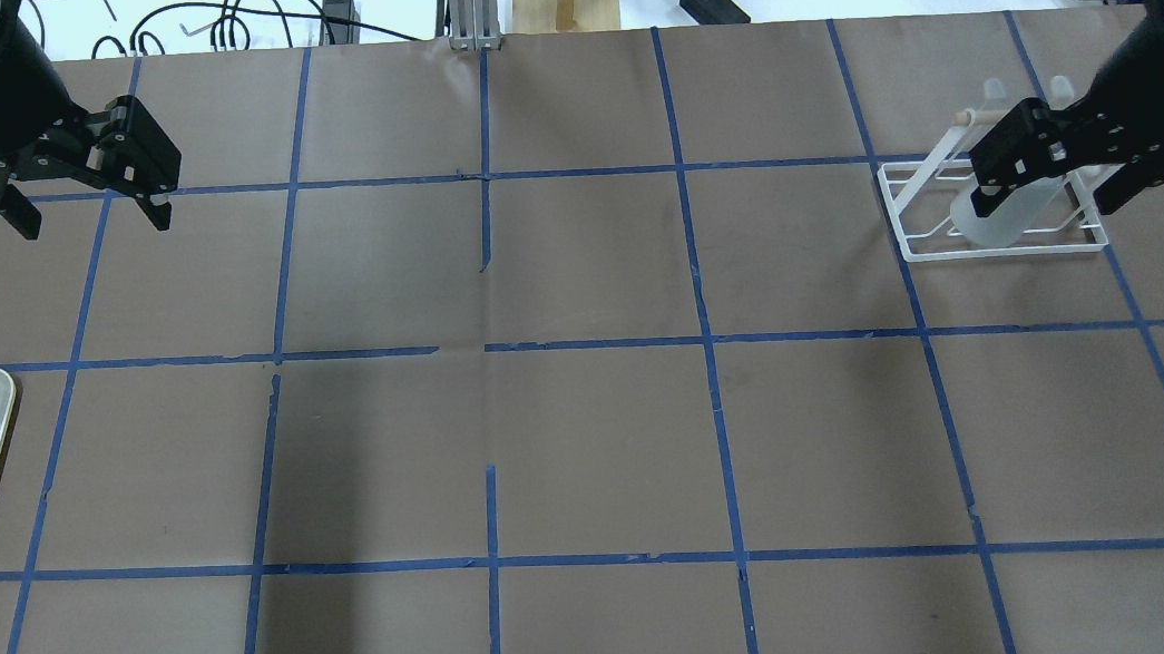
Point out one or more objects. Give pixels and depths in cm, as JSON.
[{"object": "wooden mug tree stand", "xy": [566, 6], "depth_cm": 114.1}, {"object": "black power adapter", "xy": [703, 0], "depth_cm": 116.4}]
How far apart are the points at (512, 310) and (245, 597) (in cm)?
42.2
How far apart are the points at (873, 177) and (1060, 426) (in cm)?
34.4
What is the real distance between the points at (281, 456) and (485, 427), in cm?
22.3
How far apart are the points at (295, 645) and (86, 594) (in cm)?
22.7
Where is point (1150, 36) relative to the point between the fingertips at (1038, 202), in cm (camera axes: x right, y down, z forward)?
-4.0, -6.6, -14.2
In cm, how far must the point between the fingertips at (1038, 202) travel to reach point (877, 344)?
29.3
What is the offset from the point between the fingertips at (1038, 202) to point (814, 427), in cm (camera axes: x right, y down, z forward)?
-6.4, 19.0, 23.8
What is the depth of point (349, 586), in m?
0.782
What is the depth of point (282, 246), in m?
0.955
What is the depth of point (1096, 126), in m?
0.490
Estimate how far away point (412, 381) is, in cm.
87.1
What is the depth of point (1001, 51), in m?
1.011
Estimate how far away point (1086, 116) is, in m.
0.490
